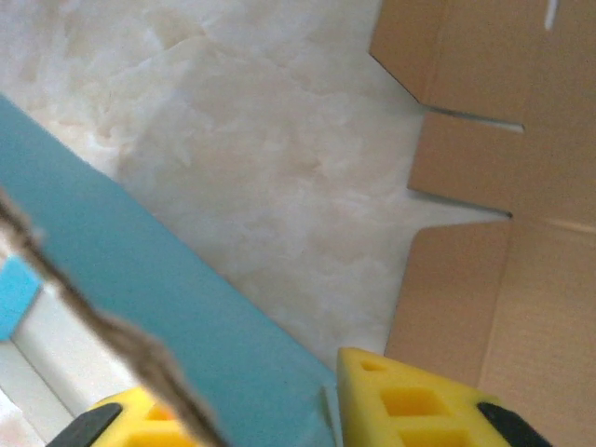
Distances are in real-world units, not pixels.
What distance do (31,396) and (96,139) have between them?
0.18 metres

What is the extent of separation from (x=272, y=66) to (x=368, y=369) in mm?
207

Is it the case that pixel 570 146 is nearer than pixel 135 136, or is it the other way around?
pixel 570 146

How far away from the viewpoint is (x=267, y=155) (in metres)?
0.23

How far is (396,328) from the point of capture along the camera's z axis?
0.18 meters

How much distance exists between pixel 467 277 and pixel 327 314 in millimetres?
75

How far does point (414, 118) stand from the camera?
0.675 feet

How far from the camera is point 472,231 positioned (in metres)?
0.19

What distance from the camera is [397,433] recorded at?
0.06 meters

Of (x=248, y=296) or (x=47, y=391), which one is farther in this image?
(x=47, y=391)

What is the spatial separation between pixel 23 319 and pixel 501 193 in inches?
12.25

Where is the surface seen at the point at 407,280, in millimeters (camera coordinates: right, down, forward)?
(56, 28, 189)

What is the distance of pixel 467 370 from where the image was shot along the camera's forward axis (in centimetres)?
17.4

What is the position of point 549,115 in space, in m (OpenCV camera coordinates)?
(0.130, -0.058, 0.187)

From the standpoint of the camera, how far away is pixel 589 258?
17.2 centimetres

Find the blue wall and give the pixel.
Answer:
(187, 308)

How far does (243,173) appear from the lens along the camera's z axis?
0.23 metres

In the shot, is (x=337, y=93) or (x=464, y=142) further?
(x=337, y=93)
